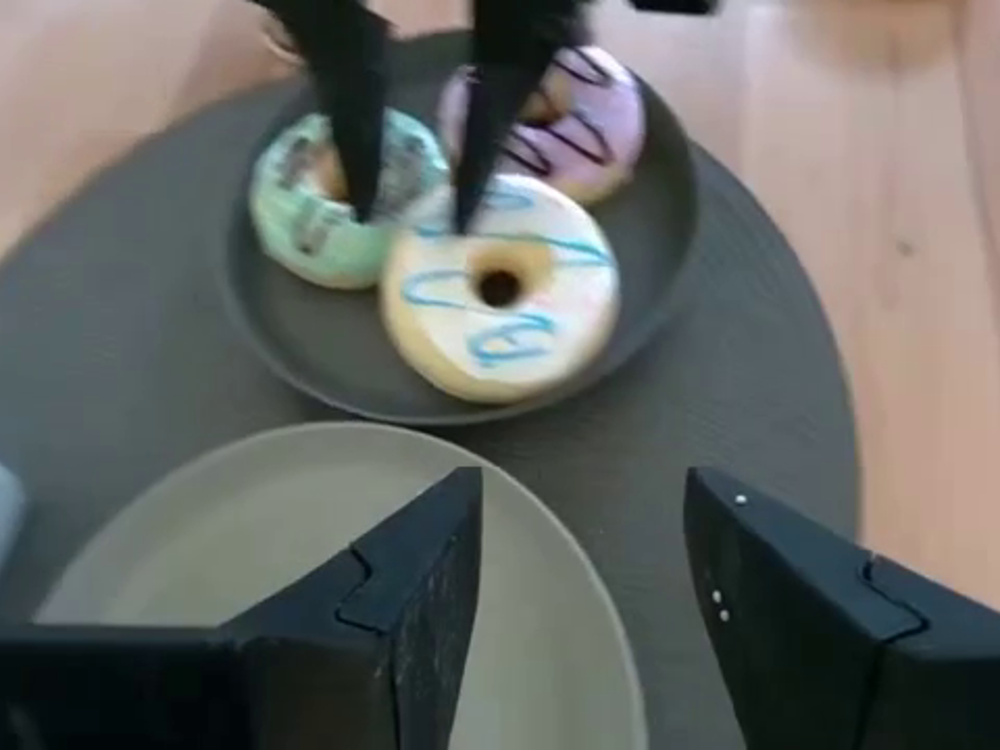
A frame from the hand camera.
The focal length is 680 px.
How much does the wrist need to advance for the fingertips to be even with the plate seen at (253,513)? 11.6 cm
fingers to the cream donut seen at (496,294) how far 15.6 cm
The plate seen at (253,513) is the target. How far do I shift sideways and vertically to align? left 10.2 cm, down 7.3 cm
